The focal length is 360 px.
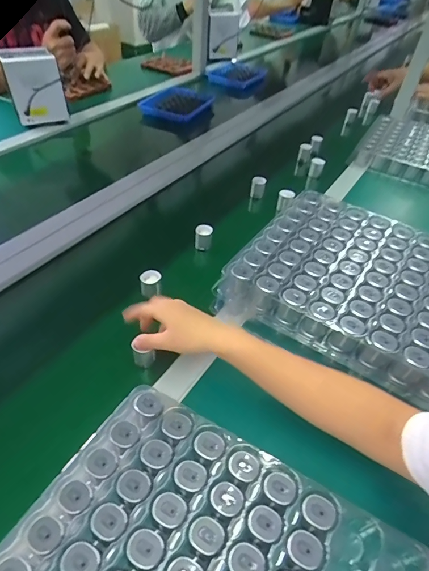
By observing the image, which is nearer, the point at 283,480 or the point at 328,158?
the point at 283,480

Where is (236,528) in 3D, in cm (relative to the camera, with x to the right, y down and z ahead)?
(2.0, 21.7, 30.5)

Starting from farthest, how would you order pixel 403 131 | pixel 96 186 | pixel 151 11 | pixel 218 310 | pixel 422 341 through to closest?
pixel 151 11, pixel 96 186, pixel 403 131, pixel 218 310, pixel 422 341

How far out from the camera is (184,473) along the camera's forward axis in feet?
1.11

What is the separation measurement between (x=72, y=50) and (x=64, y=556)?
1.36m

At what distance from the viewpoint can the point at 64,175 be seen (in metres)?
1.24

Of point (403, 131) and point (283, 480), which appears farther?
point (403, 131)

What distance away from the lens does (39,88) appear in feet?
3.27

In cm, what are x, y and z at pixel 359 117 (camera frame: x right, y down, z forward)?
(52.9, -60.3, 140.4)

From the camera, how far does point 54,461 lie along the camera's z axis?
667mm

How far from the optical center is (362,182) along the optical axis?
1051mm

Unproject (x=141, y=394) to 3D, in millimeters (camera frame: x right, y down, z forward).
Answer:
(-81, 124, 397)

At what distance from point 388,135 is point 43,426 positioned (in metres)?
1.14

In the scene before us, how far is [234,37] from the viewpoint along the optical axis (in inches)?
69.82

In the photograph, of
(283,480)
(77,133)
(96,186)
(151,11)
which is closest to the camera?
(283,480)

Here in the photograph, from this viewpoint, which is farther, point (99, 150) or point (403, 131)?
point (99, 150)

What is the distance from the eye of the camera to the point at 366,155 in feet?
3.30

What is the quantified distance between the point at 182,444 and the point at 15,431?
0.48m

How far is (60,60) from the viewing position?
1.22 metres

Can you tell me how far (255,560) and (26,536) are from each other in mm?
196

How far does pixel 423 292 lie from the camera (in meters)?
0.51

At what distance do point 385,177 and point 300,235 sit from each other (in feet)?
1.75

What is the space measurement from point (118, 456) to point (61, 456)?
42.0cm
